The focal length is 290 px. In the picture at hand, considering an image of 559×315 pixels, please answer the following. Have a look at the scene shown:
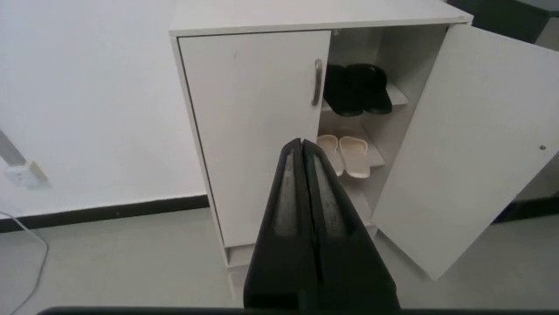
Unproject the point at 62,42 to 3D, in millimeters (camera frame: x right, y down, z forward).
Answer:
(-544, -302, 715)

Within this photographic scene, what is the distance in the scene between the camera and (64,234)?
1116 millimetres

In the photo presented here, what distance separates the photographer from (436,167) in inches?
27.77

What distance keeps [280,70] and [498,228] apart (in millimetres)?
1232

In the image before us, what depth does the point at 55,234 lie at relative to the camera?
1115 millimetres

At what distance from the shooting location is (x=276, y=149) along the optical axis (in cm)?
67.5

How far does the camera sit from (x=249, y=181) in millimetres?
736

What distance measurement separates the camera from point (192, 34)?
1.512 feet

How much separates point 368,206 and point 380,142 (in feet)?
0.869

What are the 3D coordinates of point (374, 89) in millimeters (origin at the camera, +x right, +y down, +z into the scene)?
(255, -189, 745)

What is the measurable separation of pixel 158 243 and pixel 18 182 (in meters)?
0.501

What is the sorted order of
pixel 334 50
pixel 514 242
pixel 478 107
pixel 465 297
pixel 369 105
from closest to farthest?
pixel 478 107, pixel 369 105, pixel 334 50, pixel 465 297, pixel 514 242

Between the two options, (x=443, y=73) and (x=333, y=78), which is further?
(x=333, y=78)

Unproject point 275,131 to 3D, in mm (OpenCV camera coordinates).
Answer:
(-4, -67, 640)

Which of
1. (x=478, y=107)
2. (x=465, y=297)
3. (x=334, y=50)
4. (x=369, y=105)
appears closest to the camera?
(x=478, y=107)

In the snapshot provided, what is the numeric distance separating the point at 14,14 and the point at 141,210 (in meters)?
0.748

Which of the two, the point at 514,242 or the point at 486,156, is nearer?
the point at 486,156

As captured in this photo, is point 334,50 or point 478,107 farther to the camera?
point 334,50

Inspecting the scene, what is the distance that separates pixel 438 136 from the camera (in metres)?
0.671

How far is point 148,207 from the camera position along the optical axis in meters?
1.167

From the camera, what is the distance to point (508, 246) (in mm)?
1135

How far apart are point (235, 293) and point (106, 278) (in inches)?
18.29

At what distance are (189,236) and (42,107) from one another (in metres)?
0.644
